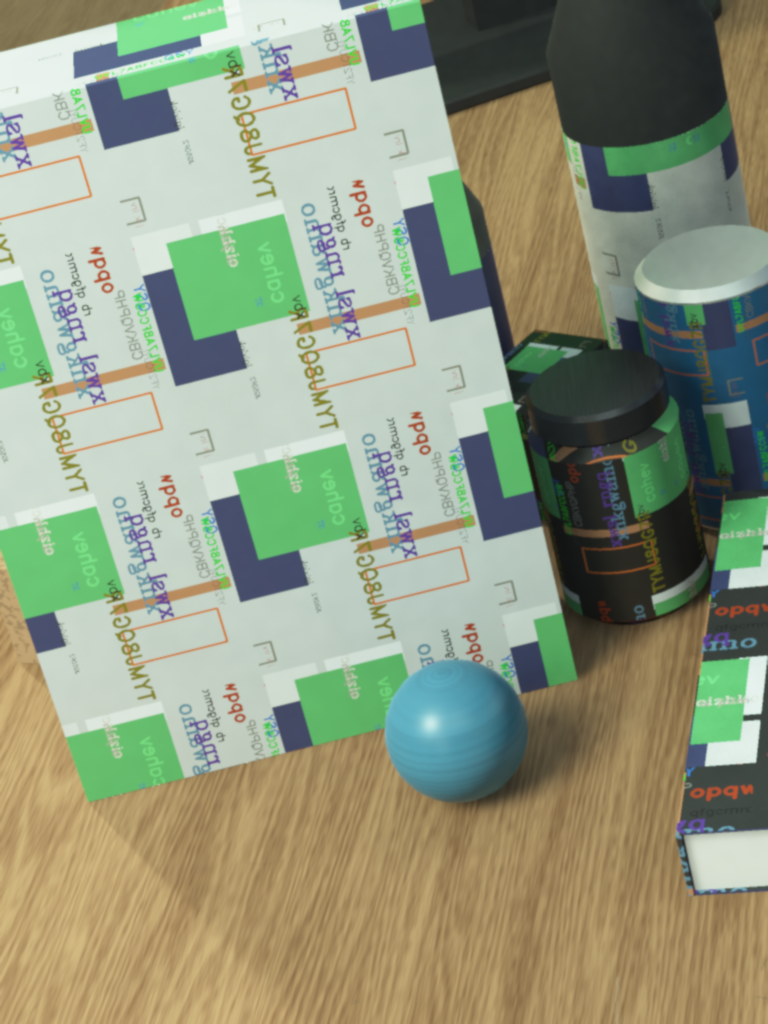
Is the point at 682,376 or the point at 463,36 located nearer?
the point at 682,376

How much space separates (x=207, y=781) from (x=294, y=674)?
0.197ft

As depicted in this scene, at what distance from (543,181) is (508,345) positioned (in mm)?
305

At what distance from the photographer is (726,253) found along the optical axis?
1209 millimetres

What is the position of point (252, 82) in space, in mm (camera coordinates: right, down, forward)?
(-48, -157, 1037)

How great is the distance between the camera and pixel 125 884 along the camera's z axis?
1131 millimetres

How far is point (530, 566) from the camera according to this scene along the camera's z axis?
1.151 metres

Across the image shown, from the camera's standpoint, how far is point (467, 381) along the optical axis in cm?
110.6

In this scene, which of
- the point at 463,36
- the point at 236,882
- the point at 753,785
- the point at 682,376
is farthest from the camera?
the point at 463,36

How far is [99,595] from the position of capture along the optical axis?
113.6cm

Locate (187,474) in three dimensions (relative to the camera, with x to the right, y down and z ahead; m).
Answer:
(-0.077, -0.015, 1.113)

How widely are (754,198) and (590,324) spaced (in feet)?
0.473

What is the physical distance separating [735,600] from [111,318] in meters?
0.279

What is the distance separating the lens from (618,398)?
3.804 feet

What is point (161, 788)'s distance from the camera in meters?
1.182

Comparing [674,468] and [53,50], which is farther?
[674,468]

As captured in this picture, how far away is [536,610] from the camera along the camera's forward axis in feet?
3.809

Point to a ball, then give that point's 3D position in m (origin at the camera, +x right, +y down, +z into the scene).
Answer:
(456, 731), at (0.028, 0.084, 1.091)
